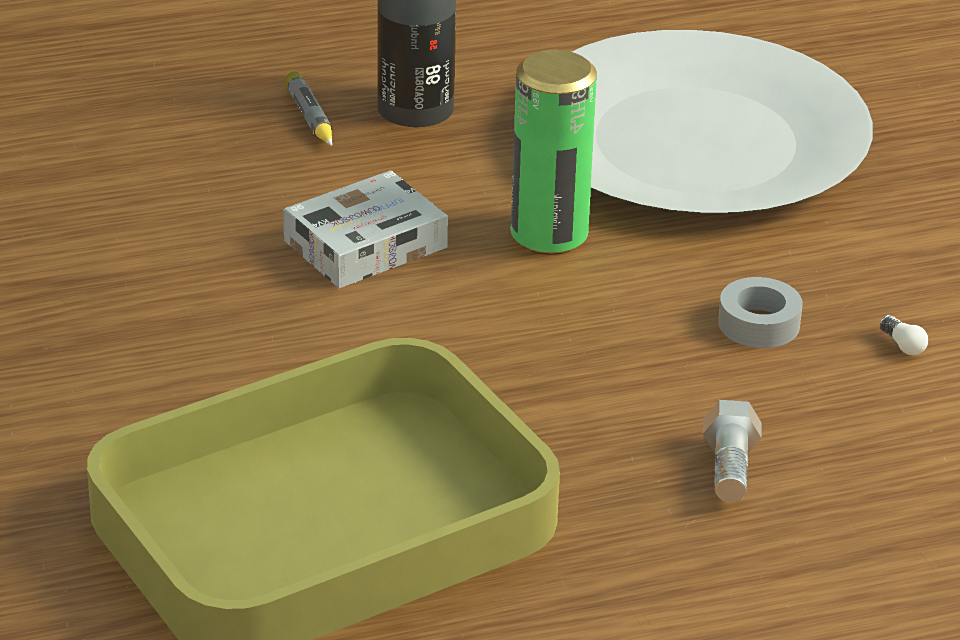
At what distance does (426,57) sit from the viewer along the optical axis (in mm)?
1950

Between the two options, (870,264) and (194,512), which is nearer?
(194,512)

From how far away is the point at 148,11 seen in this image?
211.2cm

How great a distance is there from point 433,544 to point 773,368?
1.024ft

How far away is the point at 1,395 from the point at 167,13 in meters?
0.493

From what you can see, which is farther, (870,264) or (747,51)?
(747,51)

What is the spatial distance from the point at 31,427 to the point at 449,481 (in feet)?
0.863

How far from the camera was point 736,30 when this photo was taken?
2109 mm

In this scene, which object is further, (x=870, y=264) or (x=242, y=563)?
(x=870, y=264)

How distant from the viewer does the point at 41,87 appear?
201.6 centimetres

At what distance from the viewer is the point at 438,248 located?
6.072 feet

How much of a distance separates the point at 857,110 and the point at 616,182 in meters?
0.198

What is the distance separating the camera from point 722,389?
5.688 ft

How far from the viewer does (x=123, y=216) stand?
6.164 feet

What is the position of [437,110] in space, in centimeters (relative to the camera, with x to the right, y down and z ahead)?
(-3.1, -15.2, 198.0)

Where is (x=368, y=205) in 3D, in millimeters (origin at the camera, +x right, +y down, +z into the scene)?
(-75, -77, 1847)

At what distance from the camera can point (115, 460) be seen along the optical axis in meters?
1.621

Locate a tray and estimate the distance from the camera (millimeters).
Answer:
[322, 494], 1634 millimeters
